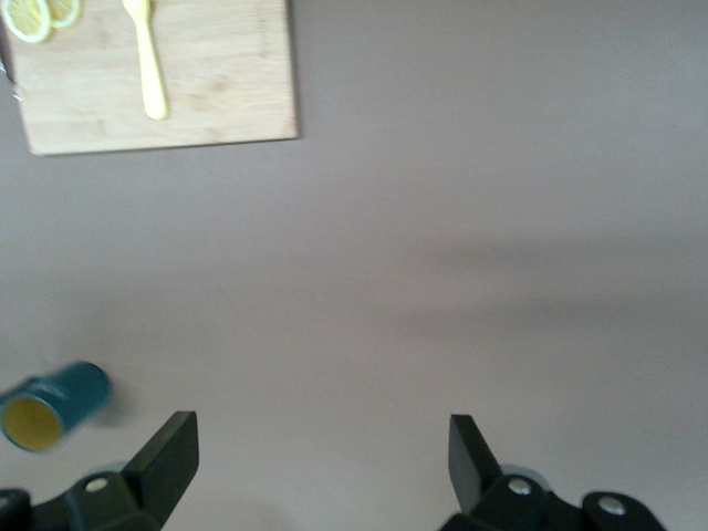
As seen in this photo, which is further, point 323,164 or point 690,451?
point 690,451

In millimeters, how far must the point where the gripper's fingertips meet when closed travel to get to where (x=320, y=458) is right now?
490

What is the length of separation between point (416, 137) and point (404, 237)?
11.7cm

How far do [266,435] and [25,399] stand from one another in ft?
0.986

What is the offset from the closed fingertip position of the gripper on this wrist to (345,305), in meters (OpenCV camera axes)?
(-0.003, -0.010, 0.386)

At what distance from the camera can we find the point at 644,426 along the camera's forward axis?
0.545 metres

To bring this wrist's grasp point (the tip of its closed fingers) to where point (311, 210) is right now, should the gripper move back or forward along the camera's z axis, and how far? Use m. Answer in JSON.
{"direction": "forward", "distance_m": 0.363}

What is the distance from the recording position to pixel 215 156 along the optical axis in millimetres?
524

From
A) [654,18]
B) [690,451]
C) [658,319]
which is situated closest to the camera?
[654,18]

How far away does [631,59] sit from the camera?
45.5 centimetres

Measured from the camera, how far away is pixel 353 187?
20.30 inches

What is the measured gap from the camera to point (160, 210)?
54.6 cm

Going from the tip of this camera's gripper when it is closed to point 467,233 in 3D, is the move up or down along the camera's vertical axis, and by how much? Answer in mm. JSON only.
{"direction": "up", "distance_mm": 100}

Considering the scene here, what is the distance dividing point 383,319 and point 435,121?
0.812ft

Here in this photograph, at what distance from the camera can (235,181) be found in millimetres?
528

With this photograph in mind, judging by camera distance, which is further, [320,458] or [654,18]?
[320,458]

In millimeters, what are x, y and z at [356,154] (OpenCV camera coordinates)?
(0, -134, 507)

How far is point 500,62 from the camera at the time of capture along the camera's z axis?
0.469 m

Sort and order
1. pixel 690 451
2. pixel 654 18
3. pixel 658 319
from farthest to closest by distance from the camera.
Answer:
pixel 690 451 > pixel 658 319 > pixel 654 18

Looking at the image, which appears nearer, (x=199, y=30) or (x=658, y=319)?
(x=199, y=30)

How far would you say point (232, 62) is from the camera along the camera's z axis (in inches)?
19.17

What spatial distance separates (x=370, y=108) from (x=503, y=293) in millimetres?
274

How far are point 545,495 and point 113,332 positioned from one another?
0.625 metres

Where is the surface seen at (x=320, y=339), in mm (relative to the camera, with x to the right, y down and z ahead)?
(-48, 94, 563)

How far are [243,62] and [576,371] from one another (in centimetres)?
55.0

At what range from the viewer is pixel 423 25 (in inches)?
18.45

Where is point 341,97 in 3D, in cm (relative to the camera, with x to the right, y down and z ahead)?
(-1.8, -19.6, 49.4)
